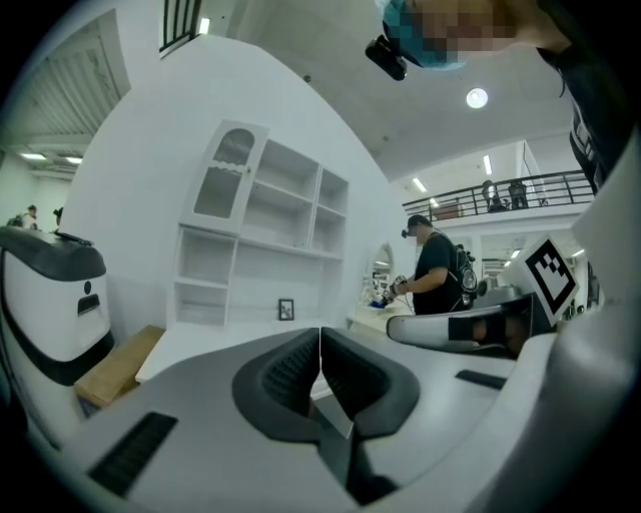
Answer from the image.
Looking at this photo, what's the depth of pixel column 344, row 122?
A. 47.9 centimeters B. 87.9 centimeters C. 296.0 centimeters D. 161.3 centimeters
D. 161.3 centimeters
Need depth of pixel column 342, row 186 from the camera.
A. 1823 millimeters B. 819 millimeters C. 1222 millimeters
C. 1222 millimeters
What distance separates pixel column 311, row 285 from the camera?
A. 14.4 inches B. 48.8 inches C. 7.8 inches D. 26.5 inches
B. 48.8 inches
